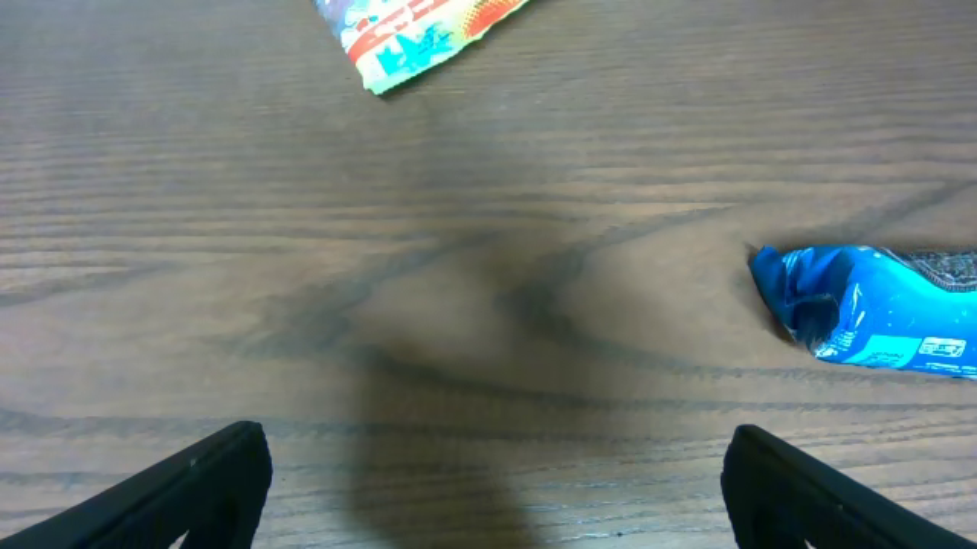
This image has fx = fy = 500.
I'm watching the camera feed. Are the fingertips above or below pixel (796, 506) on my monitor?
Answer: above
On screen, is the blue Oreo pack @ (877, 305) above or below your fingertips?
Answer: above
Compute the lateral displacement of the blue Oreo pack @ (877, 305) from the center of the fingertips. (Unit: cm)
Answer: right 12.9
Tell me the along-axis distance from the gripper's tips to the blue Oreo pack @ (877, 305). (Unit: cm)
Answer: 7.2
